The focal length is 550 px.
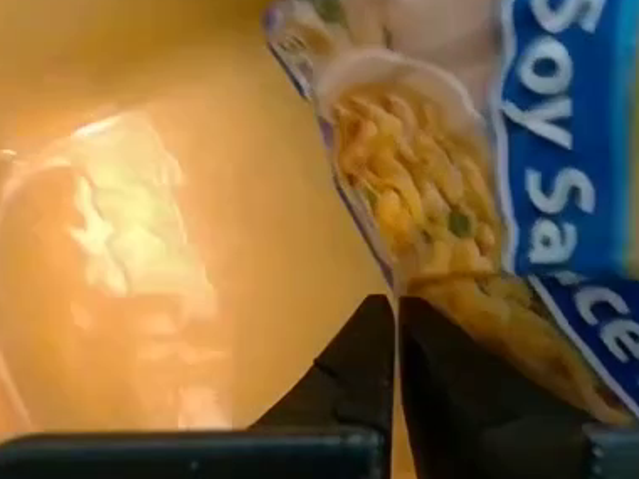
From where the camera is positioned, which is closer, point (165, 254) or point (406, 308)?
point (406, 308)

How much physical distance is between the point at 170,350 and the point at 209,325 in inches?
0.44

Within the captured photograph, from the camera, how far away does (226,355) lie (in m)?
0.141

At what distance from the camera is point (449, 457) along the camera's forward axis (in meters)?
0.071

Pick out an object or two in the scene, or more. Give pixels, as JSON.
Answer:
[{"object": "blue-and-yellow packet", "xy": [626, 173]}]

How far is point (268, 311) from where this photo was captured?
0.468ft

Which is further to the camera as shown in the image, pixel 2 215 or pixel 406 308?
pixel 2 215

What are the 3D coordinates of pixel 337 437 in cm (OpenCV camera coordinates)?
(0.1, 1.3, 3.5)

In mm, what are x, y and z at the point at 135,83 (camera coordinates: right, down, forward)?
(-46, -39, 139)

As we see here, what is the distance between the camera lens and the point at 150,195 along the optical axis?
143 mm

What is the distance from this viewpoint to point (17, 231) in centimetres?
14.1

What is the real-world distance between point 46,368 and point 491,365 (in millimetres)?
114

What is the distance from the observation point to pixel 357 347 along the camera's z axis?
0.079m

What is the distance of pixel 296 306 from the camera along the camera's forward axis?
0.469 feet

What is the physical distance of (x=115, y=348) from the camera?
0.140 m

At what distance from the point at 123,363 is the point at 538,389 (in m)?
0.106

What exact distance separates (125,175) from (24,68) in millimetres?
33

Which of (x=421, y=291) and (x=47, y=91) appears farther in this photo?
(x=47, y=91)
